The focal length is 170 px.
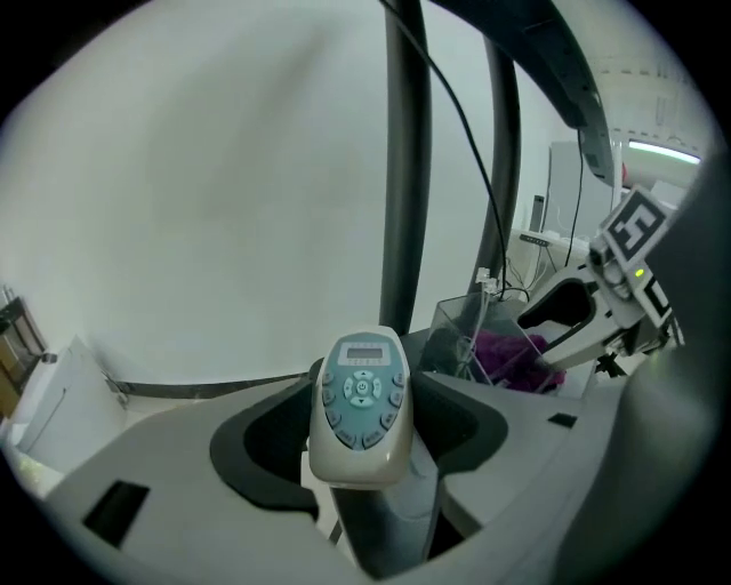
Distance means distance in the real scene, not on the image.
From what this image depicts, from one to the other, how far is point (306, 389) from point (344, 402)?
20mm

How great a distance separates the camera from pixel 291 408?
6.2cm

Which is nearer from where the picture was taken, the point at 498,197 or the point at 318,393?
the point at 318,393

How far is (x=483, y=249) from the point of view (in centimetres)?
28.0

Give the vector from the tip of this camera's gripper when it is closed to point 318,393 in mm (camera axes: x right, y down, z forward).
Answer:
(-32, 0, -30)

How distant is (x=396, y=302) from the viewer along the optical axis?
0.784 ft

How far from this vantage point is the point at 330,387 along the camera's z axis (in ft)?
0.255

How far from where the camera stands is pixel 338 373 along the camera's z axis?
0.268 feet

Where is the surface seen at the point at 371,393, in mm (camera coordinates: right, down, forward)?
(3, 48, 73)

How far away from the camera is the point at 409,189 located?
0.173 m

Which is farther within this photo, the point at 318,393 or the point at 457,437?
the point at 318,393

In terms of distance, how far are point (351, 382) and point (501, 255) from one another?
0.348 m

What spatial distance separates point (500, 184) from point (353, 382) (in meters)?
0.361

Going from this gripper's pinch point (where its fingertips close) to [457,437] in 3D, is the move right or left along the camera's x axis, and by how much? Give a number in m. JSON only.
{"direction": "right", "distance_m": 0.027}

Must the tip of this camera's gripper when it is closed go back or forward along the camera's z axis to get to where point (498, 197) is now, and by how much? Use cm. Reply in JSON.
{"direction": "forward", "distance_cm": 12.3}

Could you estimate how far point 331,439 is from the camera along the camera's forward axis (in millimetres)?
66

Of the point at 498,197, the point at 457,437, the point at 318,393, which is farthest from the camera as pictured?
the point at 498,197

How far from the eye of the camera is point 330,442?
65 millimetres

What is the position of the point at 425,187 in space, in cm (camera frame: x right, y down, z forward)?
(7.1, -12.0, 17.7)

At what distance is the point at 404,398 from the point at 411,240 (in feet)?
0.568

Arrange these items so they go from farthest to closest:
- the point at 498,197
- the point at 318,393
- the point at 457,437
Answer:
the point at 498,197
the point at 318,393
the point at 457,437

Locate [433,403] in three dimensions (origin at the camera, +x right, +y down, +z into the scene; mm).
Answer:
(30, 50, 65)

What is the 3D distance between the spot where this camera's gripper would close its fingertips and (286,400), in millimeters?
65

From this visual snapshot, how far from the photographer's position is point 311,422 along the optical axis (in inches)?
2.94

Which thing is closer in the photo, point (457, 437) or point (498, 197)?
point (457, 437)

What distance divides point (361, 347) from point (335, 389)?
27 mm
